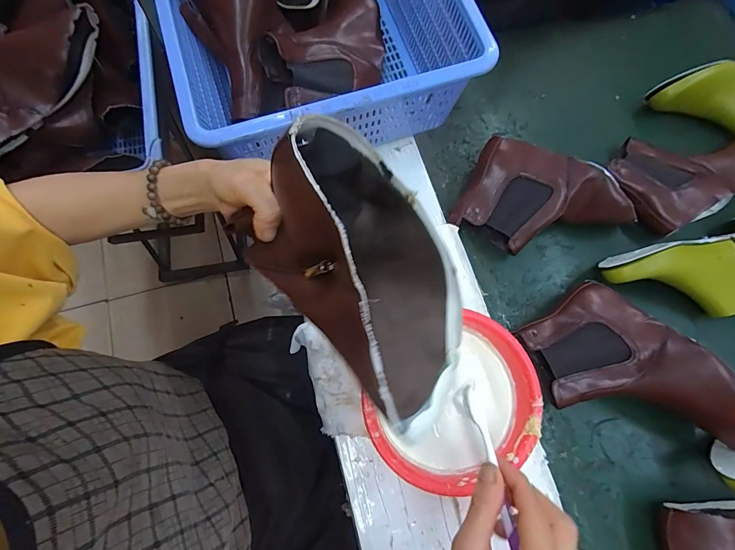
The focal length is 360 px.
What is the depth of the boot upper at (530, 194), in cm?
54.1
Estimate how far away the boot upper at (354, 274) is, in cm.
28.0
